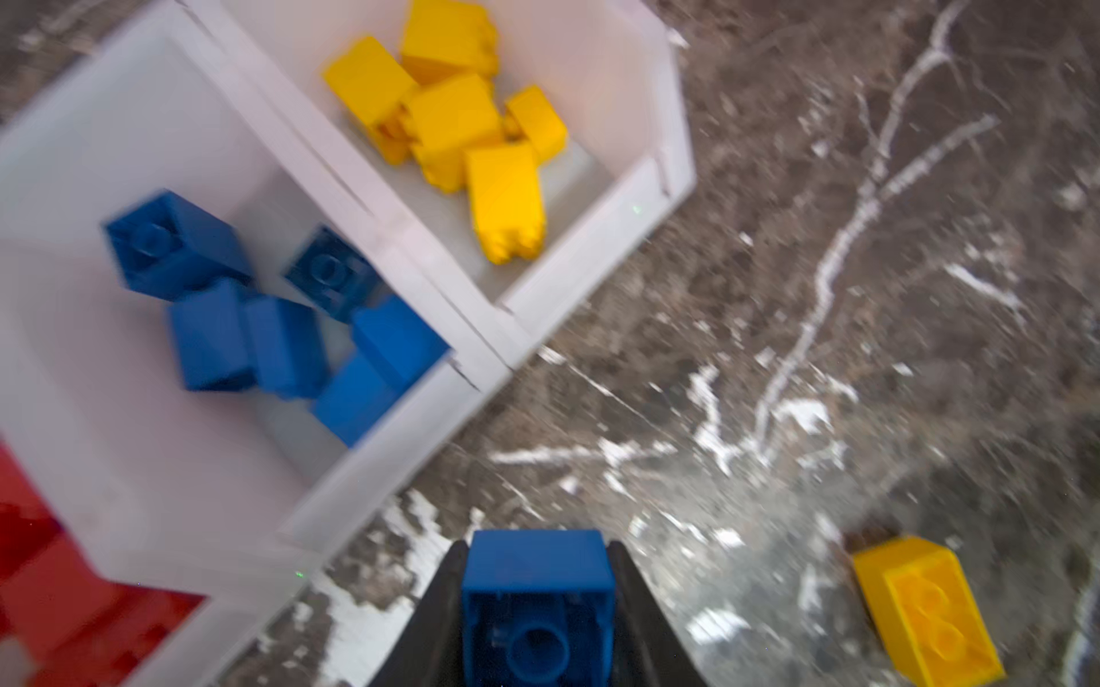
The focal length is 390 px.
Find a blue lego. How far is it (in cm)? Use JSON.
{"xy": [173, 244], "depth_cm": 17.2}
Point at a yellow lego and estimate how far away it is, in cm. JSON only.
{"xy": [914, 585], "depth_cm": 16.8}
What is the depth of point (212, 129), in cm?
17.7
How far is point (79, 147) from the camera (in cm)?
14.7
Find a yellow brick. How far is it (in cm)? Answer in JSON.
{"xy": [533, 122], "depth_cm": 20.0}
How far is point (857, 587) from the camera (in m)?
0.187
